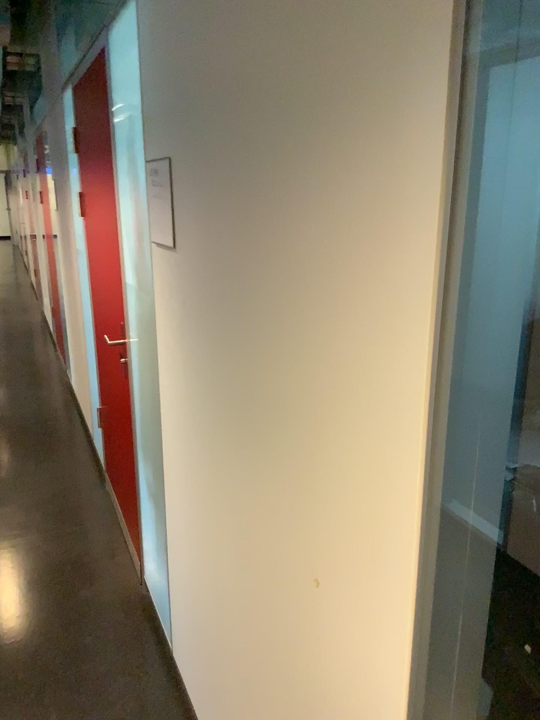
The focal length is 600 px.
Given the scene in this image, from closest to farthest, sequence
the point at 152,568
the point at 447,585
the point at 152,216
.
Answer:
the point at 447,585
the point at 152,216
the point at 152,568

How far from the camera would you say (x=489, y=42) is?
52 cm

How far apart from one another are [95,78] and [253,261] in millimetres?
1812

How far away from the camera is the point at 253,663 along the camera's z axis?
1275mm

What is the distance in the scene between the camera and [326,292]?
788 mm

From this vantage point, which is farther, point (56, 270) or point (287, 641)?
point (56, 270)

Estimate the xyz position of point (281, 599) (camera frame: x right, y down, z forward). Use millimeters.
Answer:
(22, 439, 1060)

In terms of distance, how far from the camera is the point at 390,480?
27.2 inches

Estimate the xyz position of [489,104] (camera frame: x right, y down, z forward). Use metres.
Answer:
(0.20, -0.22, 0.53)

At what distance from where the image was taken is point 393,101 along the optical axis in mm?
608

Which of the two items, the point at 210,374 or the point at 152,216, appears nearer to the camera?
the point at 210,374

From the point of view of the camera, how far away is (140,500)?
7.66 feet

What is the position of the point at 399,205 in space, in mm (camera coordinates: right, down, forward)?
(135, -152, 616)

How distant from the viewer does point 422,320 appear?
598 mm

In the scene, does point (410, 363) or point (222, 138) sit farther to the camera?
point (222, 138)

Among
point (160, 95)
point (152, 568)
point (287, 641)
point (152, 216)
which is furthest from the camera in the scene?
point (152, 568)

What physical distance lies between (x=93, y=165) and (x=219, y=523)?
1750 millimetres

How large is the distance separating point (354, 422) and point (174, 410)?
38.8 inches

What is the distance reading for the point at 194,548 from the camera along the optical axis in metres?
1.66

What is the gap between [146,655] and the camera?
7.05 feet

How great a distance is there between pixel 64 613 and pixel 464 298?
2.33 metres

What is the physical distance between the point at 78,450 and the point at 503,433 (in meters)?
3.60

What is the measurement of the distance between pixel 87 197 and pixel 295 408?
2047 millimetres
